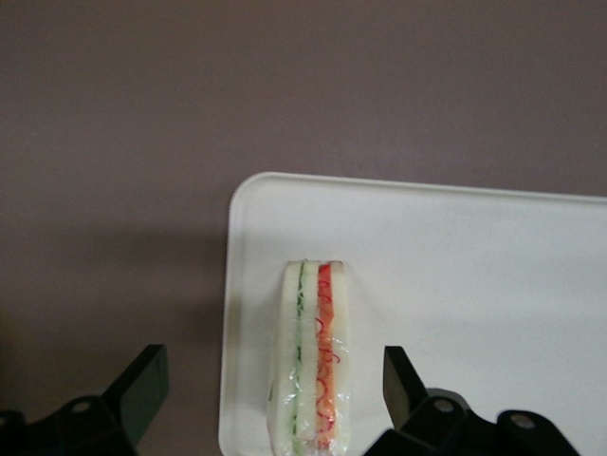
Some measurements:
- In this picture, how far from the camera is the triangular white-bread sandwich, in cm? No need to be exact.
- 23 cm
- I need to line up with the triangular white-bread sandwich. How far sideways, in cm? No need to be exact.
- right 2 cm
